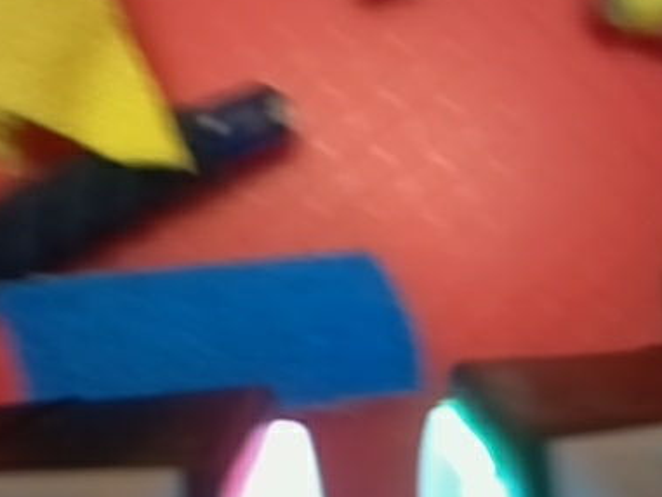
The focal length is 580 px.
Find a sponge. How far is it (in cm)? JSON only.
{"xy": [205, 331], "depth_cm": 10.0}
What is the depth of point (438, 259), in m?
0.116
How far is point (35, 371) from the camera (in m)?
0.099
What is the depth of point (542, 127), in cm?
11.8
